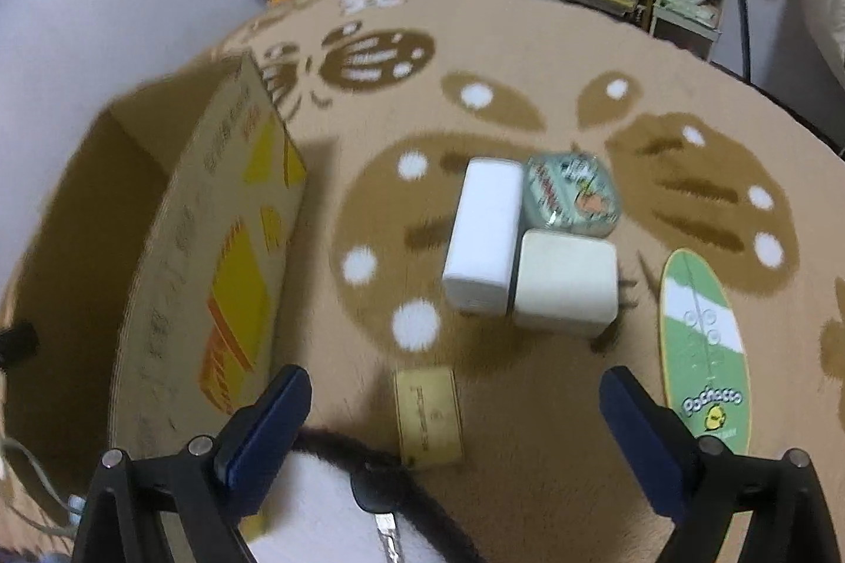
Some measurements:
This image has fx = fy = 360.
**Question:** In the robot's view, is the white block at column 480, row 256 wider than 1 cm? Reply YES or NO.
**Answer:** YES

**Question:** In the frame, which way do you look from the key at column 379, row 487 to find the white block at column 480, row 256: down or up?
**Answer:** up

